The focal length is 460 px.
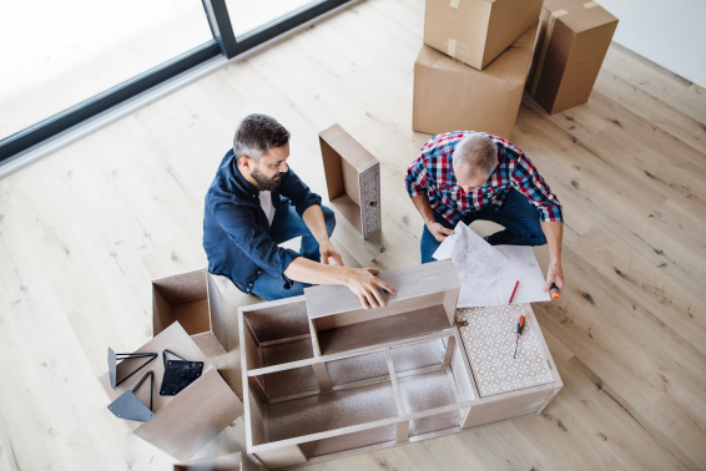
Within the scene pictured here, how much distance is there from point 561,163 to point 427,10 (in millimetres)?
1078

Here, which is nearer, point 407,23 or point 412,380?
point 412,380

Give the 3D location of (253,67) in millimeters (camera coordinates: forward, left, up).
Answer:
(3074, 654, 1109)

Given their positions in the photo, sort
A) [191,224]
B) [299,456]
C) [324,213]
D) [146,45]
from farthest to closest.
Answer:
1. [146,45]
2. [191,224]
3. [324,213]
4. [299,456]

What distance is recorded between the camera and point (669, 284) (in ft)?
6.85

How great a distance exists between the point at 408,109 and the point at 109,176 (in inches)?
69.9

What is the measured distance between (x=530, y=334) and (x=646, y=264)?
0.96 meters

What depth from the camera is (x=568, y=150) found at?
254 cm

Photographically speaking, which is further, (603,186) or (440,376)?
(603,186)

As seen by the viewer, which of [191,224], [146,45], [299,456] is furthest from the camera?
[146,45]

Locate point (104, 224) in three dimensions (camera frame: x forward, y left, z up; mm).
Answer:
(2471, 1314, 56)

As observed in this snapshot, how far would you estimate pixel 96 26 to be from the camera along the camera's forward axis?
287 cm

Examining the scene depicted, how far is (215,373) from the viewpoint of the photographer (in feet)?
5.00

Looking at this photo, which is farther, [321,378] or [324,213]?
[324,213]

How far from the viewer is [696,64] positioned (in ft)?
8.78

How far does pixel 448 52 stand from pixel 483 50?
0.70ft

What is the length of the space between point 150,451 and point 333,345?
3.05ft

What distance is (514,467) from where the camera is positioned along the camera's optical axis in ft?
5.62

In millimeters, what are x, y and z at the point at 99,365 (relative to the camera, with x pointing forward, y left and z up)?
(2060, 1117, -574)

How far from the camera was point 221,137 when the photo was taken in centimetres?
274

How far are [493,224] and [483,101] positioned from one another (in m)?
0.63

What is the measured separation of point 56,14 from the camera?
272cm

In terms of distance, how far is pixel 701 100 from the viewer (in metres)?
2.67
